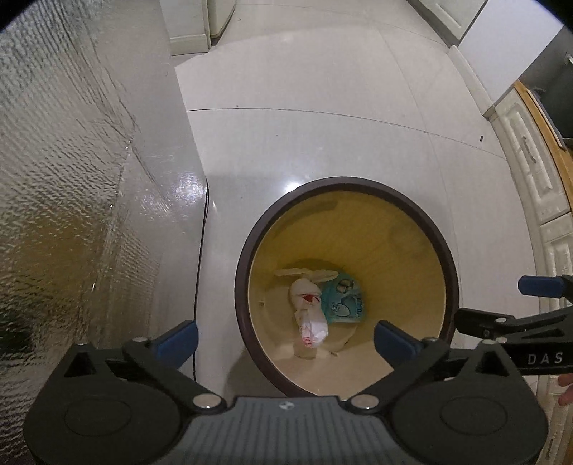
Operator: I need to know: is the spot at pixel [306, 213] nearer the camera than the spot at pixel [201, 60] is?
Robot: yes
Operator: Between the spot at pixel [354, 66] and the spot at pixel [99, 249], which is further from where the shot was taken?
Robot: the spot at pixel [354, 66]
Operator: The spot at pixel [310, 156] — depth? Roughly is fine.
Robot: approx. 58cm
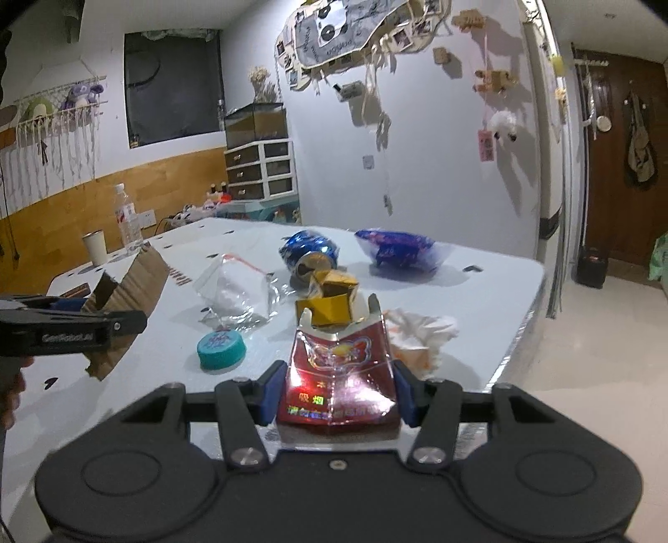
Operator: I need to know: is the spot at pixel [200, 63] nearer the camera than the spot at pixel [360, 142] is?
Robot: no
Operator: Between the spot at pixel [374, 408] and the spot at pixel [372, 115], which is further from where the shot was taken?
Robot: the spot at pixel [372, 115]
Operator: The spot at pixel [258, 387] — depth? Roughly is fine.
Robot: approx. 10cm
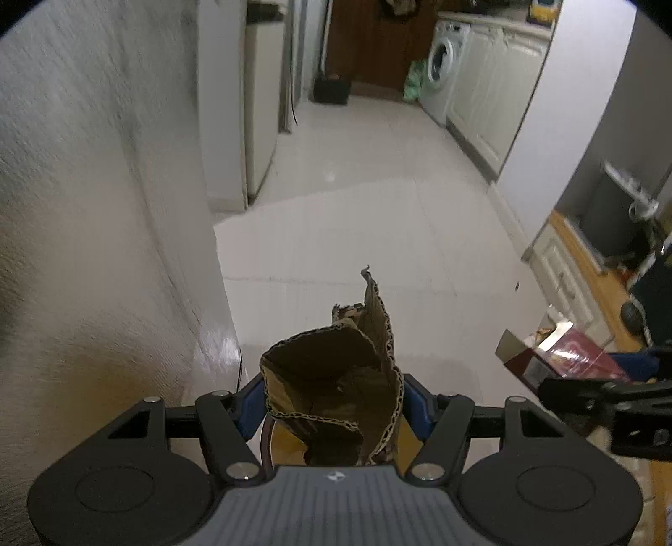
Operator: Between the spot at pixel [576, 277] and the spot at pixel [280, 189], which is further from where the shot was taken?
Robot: the spot at pixel [280, 189]
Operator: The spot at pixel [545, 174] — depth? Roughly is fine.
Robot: approx. 90cm
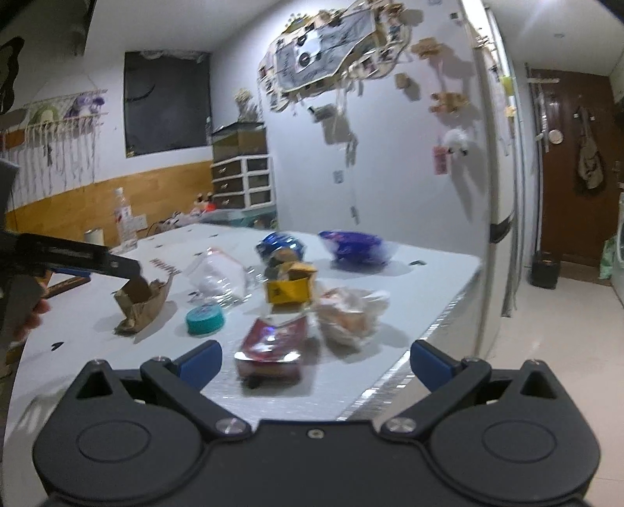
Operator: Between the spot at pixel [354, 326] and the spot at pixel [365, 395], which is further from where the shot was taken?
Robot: the spot at pixel [354, 326]
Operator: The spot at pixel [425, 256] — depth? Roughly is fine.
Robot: approx. 49cm
